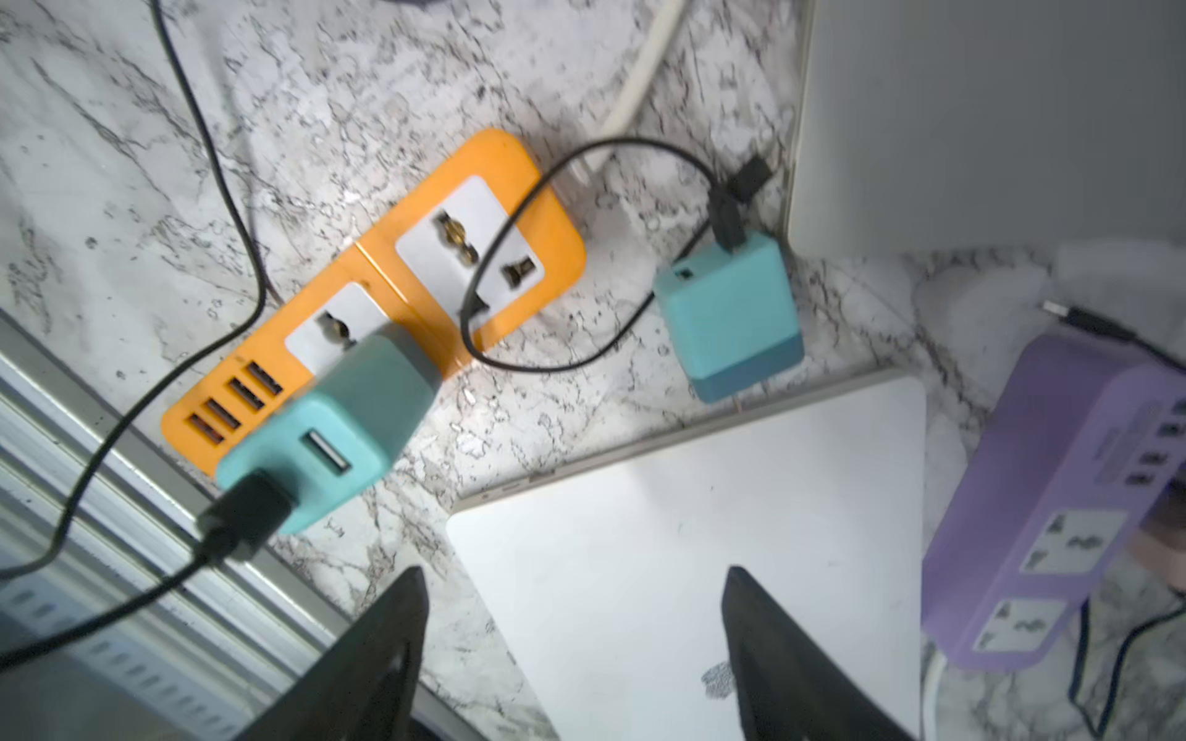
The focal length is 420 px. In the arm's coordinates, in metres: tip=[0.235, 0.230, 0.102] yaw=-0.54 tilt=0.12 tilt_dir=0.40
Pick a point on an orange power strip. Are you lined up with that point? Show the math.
Orange power strip: at (385, 290)
Going straight down, the gripper lands at: (566, 402)
Gap right in the picture: about -0.057 m
Gap up in the picture: about 0.053 m
Picture right, in the arm's axes = (cos(yaw), sin(yaw)) = (cos(-0.54), sin(-0.54)) = (0.858, -0.514)
Picture up, in the arm's axes = (-sin(yaw), cos(yaw)) = (0.514, 0.858)
Move = gap right * picture right + gap up * picture up = -0.057 * (0.858, -0.514) + 0.053 * (0.514, 0.858) = (-0.022, 0.075) m
New position = tip + move = (0.235, 0.230) + (-0.022, 0.075) = (0.213, 0.305) m
Length of the move = sqrt((-0.022)^2 + 0.075^2) = 0.078 m
Lined up (within 0.02 m)? 0.078 >= 0.02, so no
